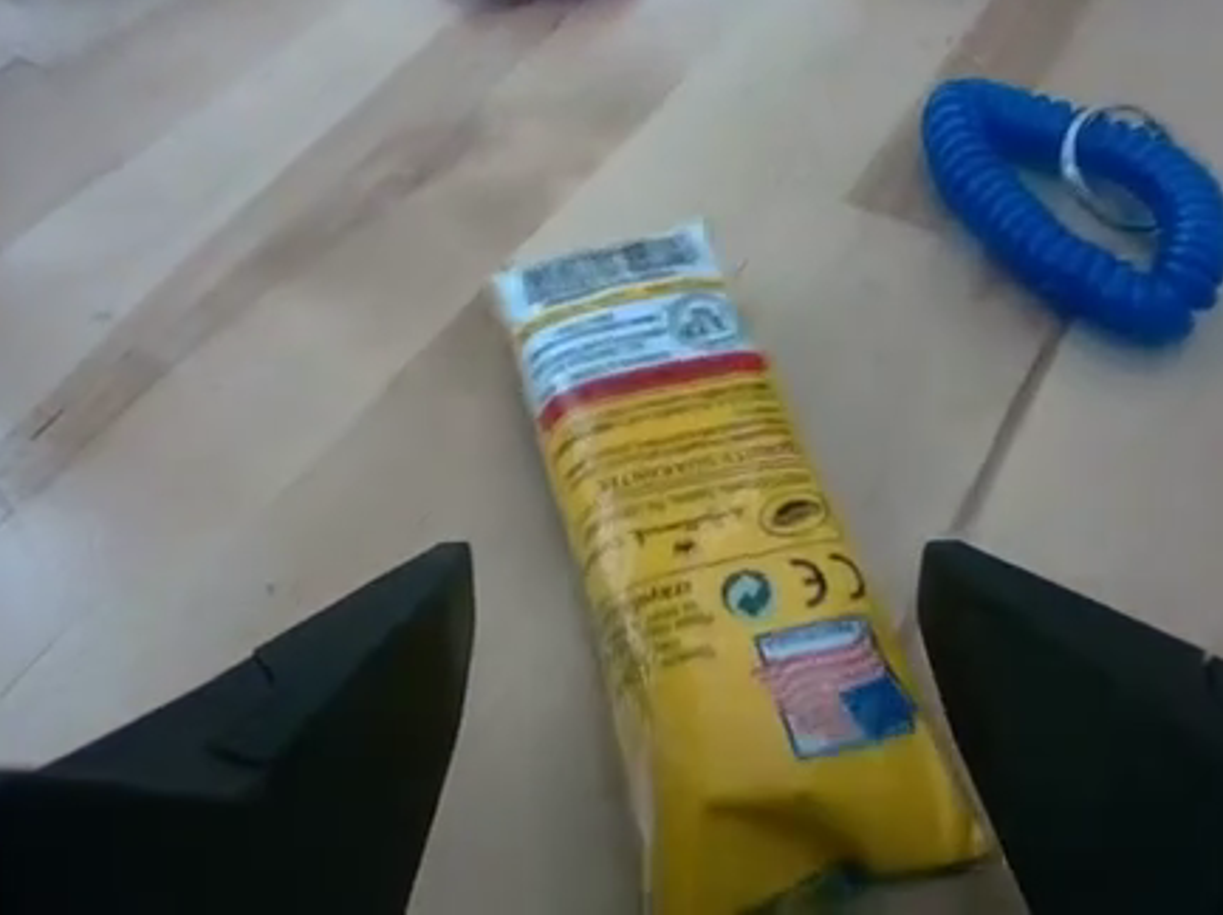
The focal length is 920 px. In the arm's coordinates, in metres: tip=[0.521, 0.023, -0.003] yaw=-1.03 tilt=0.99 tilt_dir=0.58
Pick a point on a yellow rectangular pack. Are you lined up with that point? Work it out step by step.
Yellow rectangular pack: pixel (713, 602)
Spot straight below the gripper: (705, 575)
Error right in the picture ≈ 0.000 m
Error up in the picture ≈ -0.007 m
Picture right, in the arm's axes = (cos(yaw), sin(yaw)) = (cos(-1.03), sin(-1.03)) = (0.515, -0.857)
Picture up, in the arm's axes = (-sin(yaw), cos(yaw)) = (0.857, 0.515)
Move = error right · picture right + error up · picture up = 0.000 · (0.515, -0.857) + (-0.007) · (0.857, 0.515) = (-0.006, -0.004) m
New position = tip + move = (0.521, 0.023) + (-0.006, -0.004) = (0.515, 0.019) m
Distance to move = √((-0.006)² + (-0.004)²) = 0.007 m
Lined up (within 0.02 m)? 0.007 < 0.02, so yes
